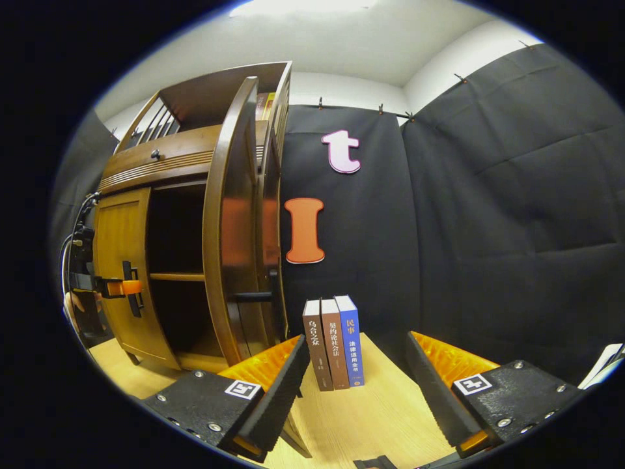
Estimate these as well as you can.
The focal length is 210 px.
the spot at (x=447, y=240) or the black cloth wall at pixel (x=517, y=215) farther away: the spot at (x=447, y=240)
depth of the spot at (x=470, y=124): 60 cm
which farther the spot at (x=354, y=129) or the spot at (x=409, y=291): the spot at (x=354, y=129)
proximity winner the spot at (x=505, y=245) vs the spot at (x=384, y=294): the spot at (x=505, y=245)
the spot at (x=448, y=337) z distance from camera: 69 cm
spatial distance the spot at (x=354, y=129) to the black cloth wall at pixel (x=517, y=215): 100 cm
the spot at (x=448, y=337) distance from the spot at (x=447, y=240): 52 cm
